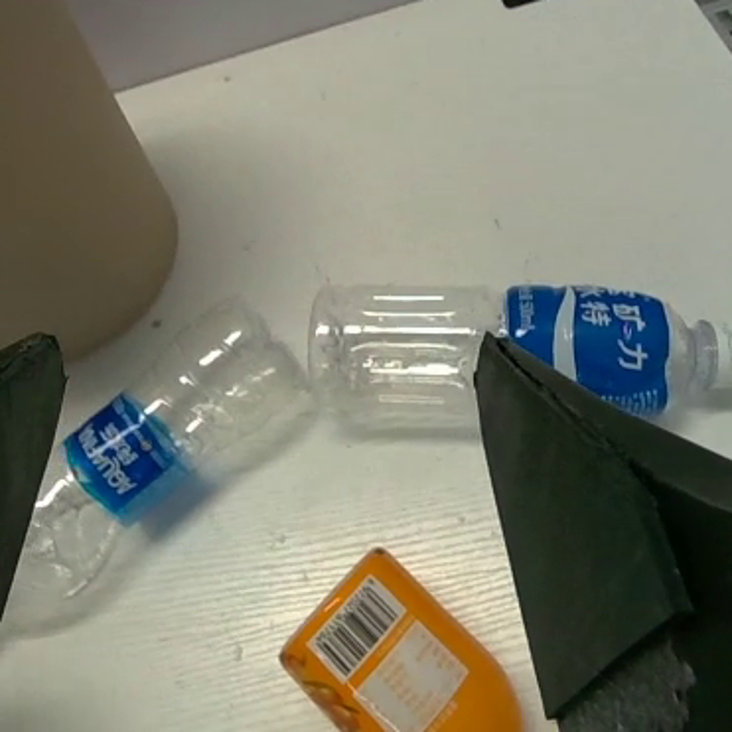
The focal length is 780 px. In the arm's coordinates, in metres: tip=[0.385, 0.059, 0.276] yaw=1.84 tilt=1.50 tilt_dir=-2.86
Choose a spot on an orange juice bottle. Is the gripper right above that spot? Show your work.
Orange juice bottle: pixel (381, 654)
Spot straight below the gripper: (420, 588)
Error right in the image ~ -0.015 m
Error up in the image ~ -0.025 m
Image right, in the arm's axes = (cos(yaw), sin(yaw)) = (cos(1.84), sin(1.84)) = (-0.266, 0.964)
Image up, in the arm's axes = (-sin(yaw), cos(yaw)) = (-0.964, -0.266)
Move = error right * image right + error up * image up = -0.015 * (-0.266, 0.964) + (-0.025) * (-0.964, -0.266) = (0.028, -0.008) m
New position = tip + move = (0.385, 0.059) + (0.028, -0.008) = (0.413, 0.051) m
Length of the move = sqrt(0.028**2 + (-0.008)**2) = 0.029 m
Lined up (within 0.02 m)? 0.029 >= 0.02, so no
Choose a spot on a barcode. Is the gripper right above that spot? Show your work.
Barcode: pixel (371, 612)
Spot straight below the gripper: (420, 588)
Error right in the image ~ -0.017 m
Error up in the image ~ -0.011 m
Image right, in the arm's axes = (cos(yaw), sin(yaw)) = (cos(1.84), sin(1.84)) = (-0.266, 0.964)
Image up, in the arm's axes = (-sin(yaw), cos(yaw)) = (-0.964, -0.266)
Move = error right * image right + error up * image up = -0.017 * (-0.266, 0.964) + (-0.011) * (-0.964, -0.266) = (0.015, -0.013) m
New position = tip + move = (0.385, 0.059) + (0.015, -0.013) = (0.400, 0.046) m
Length of the move = sqrt(0.015**2 + (-0.013)**2) = 0.01985 m
Lined up (within 0.02 m)? 0.01985 < 0.02, so yes
